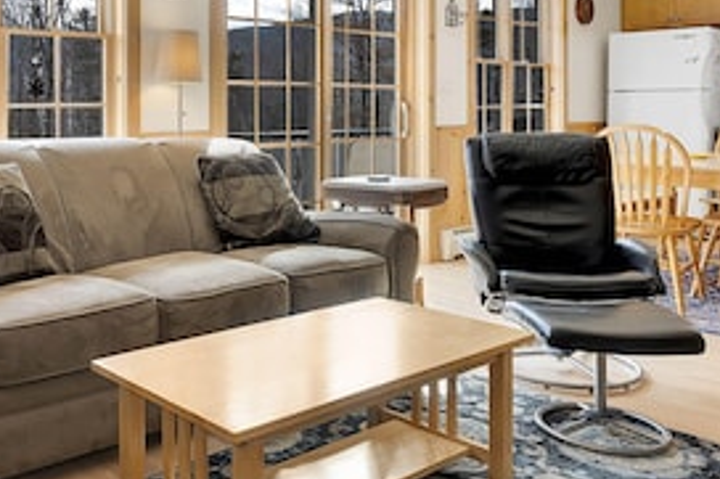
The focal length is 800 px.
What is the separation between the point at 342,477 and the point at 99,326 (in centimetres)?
79

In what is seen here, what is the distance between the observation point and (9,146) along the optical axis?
112 inches

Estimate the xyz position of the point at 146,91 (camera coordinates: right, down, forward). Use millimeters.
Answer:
(-1069, -741, 3854)

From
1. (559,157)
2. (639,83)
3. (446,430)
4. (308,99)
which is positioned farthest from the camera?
(639,83)

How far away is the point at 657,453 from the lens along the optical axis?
272 cm

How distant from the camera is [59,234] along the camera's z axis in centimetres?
281

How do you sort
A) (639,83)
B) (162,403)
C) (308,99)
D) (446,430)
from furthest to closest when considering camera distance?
(639,83)
(308,99)
(446,430)
(162,403)

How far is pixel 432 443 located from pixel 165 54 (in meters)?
2.18

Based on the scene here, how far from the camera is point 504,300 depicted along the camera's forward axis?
2942 mm

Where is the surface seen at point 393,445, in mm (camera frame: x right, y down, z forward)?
(66, 545, 2343)

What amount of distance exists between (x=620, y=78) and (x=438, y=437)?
18.7 feet

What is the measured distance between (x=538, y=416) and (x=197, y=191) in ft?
4.99

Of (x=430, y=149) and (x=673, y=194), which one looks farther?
(x=430, y=149)

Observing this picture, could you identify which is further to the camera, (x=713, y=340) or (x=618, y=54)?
(x=618, y=54)

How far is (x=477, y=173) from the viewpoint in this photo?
335 cm

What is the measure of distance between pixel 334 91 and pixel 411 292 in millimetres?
2099

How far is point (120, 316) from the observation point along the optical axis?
7.73 ft

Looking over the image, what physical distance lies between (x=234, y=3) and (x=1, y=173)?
2232mm

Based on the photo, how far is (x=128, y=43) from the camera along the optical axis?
12.3 ft

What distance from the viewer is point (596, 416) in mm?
2919

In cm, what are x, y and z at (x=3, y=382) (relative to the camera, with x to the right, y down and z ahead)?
(-97, 39, 210)

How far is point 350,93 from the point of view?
529cm

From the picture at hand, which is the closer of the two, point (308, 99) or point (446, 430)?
point (446, 430)
